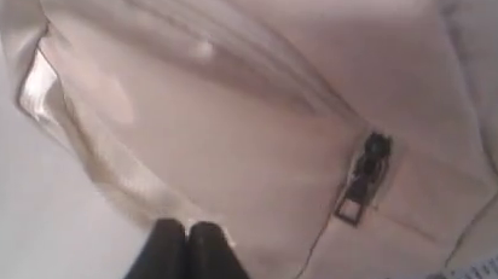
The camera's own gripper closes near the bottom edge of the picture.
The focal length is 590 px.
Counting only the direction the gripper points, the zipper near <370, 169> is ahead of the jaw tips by 4.9 inches.
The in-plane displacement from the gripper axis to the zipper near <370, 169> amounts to 3.1 inches to the right and 1.6 inches down.
